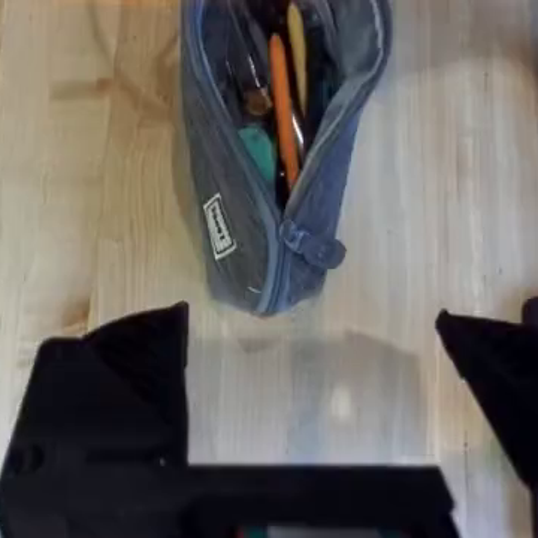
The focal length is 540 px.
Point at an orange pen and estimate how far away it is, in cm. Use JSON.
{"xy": [277, 50], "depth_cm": 36.6}
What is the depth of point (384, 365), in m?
0.358
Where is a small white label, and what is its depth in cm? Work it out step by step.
Pixel: (223, 244)
Edge pixels: (209, 200), (226, 254)
Span in pixels = sqrt((226 - 209)**2 + (254 - 200)**2) = 57 px
Actual span ~ 3.7 cm
Depth = focal length * actual span / span in pixels = 540 * 3.7 / 57 = 35.1 cm
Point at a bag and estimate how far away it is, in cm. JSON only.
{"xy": [274, 247], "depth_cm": 29.6}
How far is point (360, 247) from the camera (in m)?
0.372
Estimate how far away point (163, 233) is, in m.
0.381
